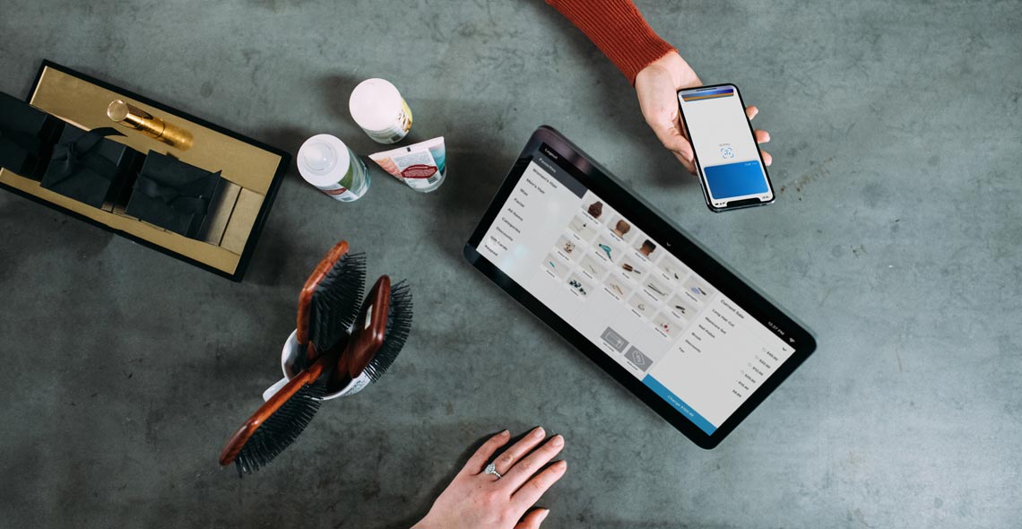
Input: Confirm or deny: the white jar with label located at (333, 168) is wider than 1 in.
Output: yes
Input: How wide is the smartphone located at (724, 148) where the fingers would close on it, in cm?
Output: 6.8
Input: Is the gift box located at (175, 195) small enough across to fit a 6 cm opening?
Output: no
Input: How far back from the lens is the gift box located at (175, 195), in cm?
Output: 72.8
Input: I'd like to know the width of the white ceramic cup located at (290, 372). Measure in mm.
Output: 91
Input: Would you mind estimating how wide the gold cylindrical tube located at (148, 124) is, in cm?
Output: 2.2
